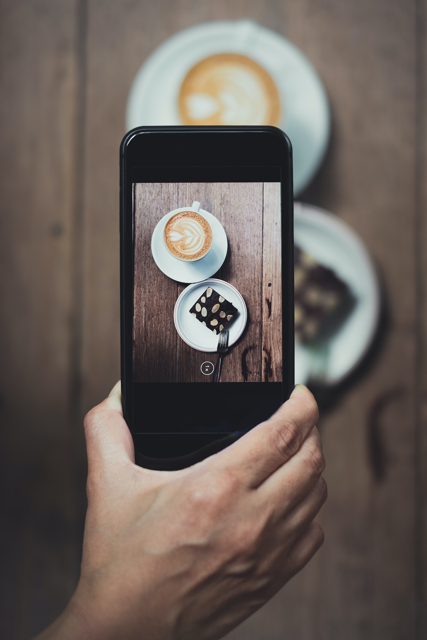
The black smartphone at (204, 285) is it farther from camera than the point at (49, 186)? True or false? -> false
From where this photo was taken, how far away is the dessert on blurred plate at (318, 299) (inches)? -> 12.8 in
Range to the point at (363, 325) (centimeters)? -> 31.9 cm
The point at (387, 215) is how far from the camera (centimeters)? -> 34.0 cm
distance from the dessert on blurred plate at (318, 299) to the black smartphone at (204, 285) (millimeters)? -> 135 mm
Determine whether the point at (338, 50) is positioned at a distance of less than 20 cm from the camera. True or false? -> false
